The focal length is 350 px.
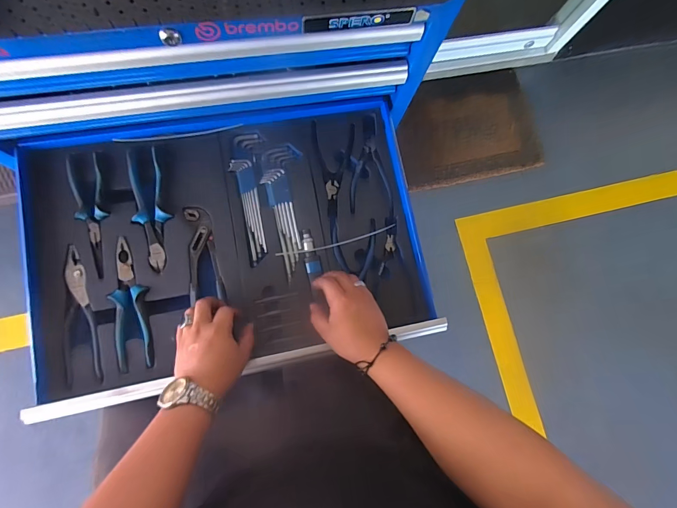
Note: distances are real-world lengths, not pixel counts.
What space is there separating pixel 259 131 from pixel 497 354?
126.2 centimetres

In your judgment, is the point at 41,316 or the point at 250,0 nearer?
the point at 250,0

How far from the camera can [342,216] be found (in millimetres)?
595

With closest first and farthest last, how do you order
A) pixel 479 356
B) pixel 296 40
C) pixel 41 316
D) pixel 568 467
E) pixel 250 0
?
pixel 568 467, pixel 250 0, pixel 296 40, pixel 41 316, pixel 479 356

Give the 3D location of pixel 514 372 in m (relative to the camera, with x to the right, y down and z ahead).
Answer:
(0.685, 0.462, 1.365)

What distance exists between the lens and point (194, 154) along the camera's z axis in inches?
22.56

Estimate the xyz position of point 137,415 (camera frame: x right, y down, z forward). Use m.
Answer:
(-0.313, 0.251, 0.545)

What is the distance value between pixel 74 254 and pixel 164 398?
28.4 cm

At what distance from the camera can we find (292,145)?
60.5 centimetres

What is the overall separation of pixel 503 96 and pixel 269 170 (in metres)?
1.284

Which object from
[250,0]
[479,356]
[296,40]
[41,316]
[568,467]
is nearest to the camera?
[568,467]

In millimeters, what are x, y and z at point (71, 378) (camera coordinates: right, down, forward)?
(-389, 181, 510)

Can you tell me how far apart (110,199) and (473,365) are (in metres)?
1.289

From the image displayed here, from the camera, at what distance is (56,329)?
1.689 feet

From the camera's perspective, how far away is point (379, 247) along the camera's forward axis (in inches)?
23.28

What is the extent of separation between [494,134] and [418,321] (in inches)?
46.46

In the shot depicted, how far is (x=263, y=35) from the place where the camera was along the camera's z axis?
39.5cm

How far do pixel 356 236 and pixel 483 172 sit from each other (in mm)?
1053

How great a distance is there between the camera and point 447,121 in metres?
1.416

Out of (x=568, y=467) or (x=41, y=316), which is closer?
(x=568, y=467)

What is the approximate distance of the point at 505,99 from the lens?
1.455 m

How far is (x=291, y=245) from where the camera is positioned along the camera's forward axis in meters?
0.581

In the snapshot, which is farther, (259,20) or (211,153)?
(211,153)
